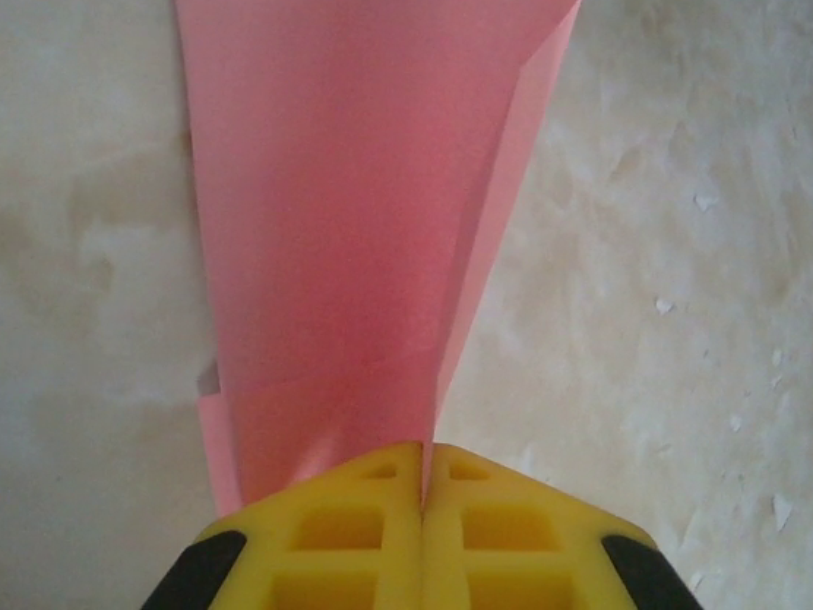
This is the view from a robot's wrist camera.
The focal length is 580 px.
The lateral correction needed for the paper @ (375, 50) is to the left.
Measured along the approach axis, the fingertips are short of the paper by 0.065 metres.
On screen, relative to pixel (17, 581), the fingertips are higher.
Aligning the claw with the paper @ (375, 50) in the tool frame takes 0.011 metres to the left and 0.059 metres up.
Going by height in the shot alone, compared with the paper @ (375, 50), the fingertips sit lower.
